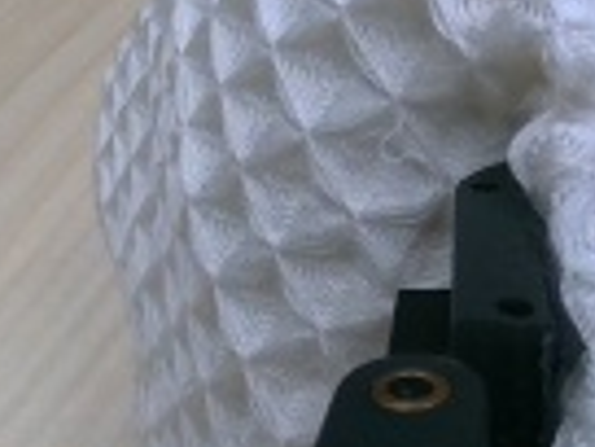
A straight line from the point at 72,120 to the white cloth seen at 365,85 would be 17.7 centimetres long.
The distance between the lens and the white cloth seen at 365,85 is 10.8 centimetres.
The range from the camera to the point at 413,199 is 11.1 centimetres.
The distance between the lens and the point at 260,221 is 12.5 centimetres.
